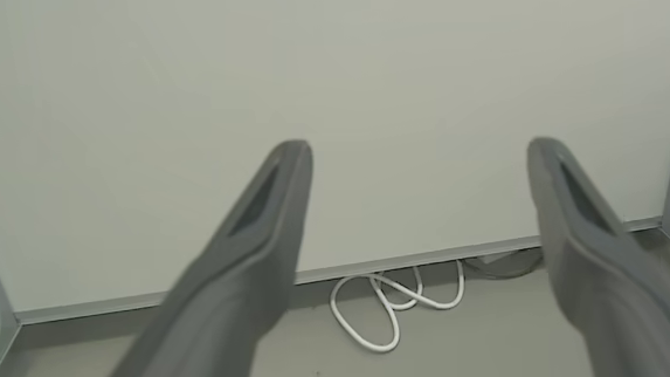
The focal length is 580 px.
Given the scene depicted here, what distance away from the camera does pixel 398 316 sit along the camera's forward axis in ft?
2.76

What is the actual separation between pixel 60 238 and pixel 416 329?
1.537 ft

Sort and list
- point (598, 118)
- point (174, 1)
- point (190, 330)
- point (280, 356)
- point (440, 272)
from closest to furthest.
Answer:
1. point (190, 330)
2. point (174, 1)
3. point (598, 118)
4. point (280, 356)
5. point (440, 272)

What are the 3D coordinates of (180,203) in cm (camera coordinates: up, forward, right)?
(-1.5, 75.6, -18.6)

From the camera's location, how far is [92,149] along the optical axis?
2.334 ft

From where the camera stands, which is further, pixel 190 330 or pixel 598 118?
pixel 598 118

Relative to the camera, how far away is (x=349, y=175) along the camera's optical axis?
752 mm

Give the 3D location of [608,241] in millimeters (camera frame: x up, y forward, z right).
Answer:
(-7, 74, 37)

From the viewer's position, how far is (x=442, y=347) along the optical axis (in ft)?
2.58

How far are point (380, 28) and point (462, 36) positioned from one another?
101 mm

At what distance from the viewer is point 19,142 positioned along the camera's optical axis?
701 mm

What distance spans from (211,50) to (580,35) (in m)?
0.45

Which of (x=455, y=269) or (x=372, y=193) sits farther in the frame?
(x=455, y=269)

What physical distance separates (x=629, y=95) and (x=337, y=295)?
0.51 metres

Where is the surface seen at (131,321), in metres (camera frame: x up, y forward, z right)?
(-0.184, 0.896, -0.281)

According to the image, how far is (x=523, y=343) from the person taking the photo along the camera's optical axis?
772 millimetres

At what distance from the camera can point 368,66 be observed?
678mm

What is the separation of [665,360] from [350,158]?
2.242 ft

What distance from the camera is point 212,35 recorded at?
0.65 m

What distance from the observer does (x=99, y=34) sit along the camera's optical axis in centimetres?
64.2

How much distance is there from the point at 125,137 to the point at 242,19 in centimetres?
19.7

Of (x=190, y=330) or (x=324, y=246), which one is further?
(x=324, y=246)

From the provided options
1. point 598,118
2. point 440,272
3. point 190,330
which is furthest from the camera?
point 440,272
